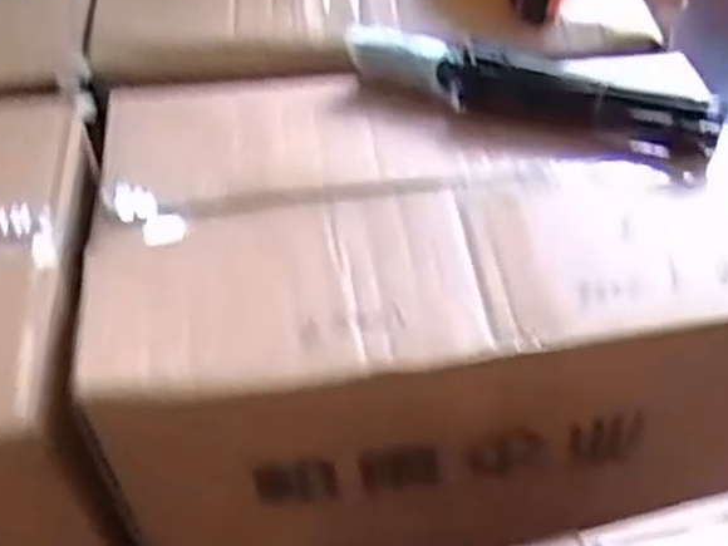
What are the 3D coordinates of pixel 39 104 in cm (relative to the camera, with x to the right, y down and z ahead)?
(-23.5, -12.2, 73.5)

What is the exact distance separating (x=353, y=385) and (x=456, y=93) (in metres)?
0.264

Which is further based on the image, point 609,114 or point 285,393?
point 609,114

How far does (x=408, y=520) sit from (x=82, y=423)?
234 millimetres

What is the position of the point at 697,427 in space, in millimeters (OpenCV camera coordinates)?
(225, 104, 630)

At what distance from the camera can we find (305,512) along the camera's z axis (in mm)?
657

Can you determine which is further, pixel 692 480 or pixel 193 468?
pixel 692 480

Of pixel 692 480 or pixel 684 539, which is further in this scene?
pixel 692 480

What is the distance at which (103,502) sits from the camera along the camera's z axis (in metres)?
0.623

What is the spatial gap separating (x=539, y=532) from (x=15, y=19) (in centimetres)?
62.0

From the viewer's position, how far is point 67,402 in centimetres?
56.3

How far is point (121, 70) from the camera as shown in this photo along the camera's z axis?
772 millimetres

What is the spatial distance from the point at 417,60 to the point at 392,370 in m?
0.268

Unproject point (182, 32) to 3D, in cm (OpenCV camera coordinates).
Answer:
(-13.9, -18.8, 77.6)

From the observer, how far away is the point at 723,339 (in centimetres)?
57.8

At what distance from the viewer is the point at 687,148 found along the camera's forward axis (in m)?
0.673

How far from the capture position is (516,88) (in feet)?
2.300

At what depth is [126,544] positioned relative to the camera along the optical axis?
25.71 inches

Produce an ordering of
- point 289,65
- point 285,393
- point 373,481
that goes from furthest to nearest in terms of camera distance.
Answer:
point 289,65 > point 373,481 > point 285,393

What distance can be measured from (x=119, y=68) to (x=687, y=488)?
0.533 metres

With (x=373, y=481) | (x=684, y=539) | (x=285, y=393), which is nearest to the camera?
(x=684, y=539)

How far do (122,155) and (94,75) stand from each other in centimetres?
11.7

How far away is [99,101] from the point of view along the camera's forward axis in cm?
76.6
